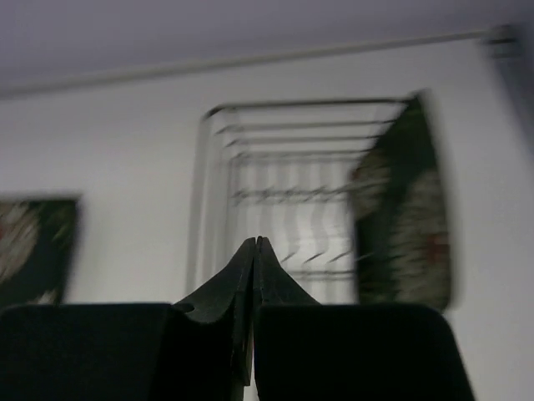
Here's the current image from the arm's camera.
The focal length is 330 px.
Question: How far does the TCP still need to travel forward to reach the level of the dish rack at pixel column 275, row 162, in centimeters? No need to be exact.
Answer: 28 centimeters

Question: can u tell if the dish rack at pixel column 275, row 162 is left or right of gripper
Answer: Right

